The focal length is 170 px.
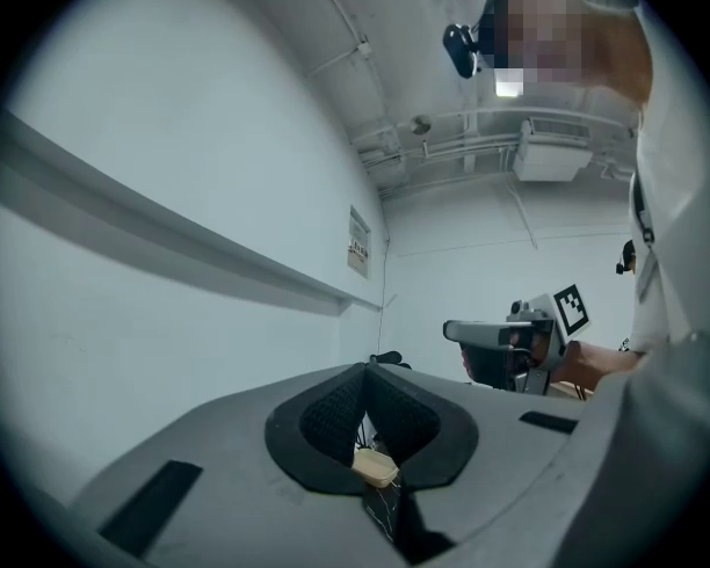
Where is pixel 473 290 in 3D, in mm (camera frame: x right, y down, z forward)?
(1234, 71, 1603)

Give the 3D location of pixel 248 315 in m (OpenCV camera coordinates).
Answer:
(-0.463, 0.141, 0.695)

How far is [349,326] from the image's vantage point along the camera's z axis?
4.495 ft

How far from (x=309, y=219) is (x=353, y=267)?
60.8 centimetres

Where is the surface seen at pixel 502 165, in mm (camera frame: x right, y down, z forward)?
(1949, -1574, 1598)

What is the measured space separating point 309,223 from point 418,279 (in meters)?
1.41

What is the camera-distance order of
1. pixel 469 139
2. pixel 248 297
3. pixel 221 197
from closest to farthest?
pixel 221 197
pixel 248 297
pixel 469 139

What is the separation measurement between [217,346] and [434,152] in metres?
2.51

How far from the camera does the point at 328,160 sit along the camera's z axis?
3.684 ft

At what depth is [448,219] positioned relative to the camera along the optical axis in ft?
6.34

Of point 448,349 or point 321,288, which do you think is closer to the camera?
point 321,288

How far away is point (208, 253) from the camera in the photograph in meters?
0.55

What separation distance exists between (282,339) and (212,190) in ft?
2.37

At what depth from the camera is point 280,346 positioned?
829 mm

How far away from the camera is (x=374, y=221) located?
1933mm

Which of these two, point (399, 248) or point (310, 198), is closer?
point (310, 198)

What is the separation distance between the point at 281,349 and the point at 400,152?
2.19m

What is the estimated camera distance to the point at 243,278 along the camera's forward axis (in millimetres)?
684

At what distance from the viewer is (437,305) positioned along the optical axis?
1.72 meters

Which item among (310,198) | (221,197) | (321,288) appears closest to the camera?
(221,197)

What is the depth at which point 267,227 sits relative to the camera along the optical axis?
64.3 centimetres

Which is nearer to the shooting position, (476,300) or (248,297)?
(248,297)

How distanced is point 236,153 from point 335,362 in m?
1.35
